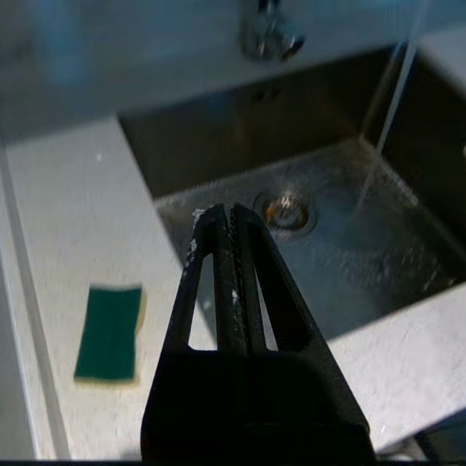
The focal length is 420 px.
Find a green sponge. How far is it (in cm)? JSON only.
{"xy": [109, 332], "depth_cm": 43.3}
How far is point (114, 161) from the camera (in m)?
0.58
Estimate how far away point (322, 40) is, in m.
0.67
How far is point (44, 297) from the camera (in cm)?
46.9
